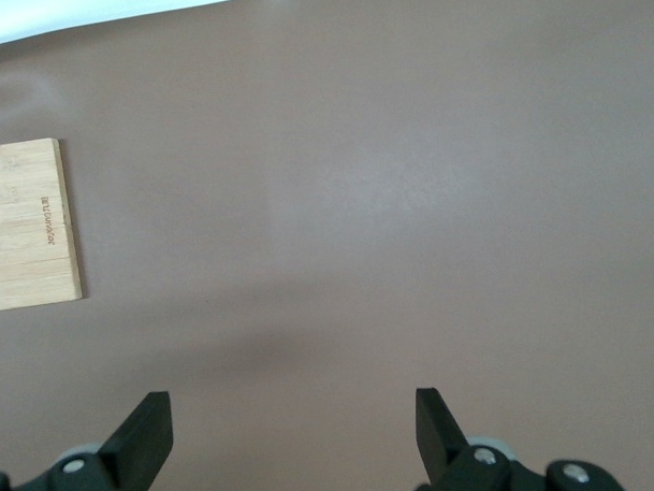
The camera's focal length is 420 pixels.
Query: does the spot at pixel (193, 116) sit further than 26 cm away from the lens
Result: Yes
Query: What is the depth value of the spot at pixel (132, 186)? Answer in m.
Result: I'd estimate 0.611 m.
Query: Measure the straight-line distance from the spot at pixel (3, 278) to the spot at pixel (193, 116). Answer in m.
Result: Close to 0.367 m.
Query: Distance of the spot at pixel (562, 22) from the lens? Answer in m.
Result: It's roughly 0.595 m from the lens.
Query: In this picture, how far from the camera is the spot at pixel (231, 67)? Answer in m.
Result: The spot at pixel (231, 67) sits about 0.604 m away.
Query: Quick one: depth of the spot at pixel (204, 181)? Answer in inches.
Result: The camera is 24.0 in from the spot at pixel (204, 181).
